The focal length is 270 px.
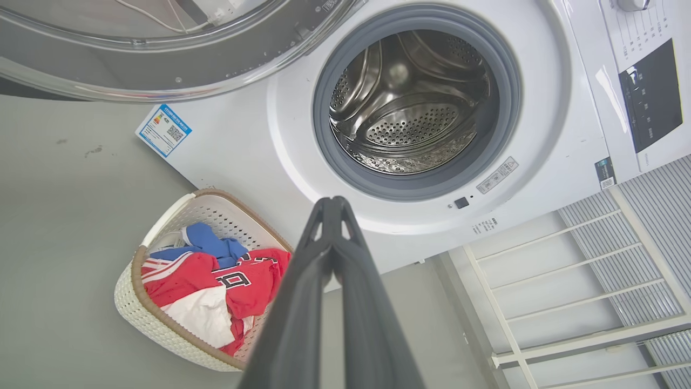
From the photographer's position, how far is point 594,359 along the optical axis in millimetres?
1463

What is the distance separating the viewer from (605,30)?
0.34 metres

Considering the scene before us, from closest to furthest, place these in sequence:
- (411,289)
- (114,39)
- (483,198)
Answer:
(114,39), (483,198), (411,289)

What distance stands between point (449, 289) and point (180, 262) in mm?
1791

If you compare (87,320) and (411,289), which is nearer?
(87,320)

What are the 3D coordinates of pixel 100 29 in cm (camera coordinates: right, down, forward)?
(-21.0, -13.7, 21.7)

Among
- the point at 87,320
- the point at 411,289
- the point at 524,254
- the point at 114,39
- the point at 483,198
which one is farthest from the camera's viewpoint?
the point at 524,254

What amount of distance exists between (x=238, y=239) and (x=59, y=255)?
0.28 metres

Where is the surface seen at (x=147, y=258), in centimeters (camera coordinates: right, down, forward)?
(-30.8, 11.2, 40.9)

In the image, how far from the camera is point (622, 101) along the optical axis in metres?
0.39

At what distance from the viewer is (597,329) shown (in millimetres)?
1485

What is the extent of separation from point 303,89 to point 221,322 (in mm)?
421

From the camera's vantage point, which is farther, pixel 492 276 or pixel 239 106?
pixel 492 276

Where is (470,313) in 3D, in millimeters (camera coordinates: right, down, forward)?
(924, 913, 1885)

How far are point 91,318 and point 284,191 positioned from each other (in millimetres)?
369

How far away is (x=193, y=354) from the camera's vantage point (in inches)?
15.31

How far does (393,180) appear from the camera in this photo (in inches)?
22.37

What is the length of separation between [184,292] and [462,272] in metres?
2.03

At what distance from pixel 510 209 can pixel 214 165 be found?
23.97 inches

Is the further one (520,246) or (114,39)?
(520,246)

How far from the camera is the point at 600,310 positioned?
1497mm

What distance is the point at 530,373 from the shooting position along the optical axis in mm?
1623

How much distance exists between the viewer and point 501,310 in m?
1.79
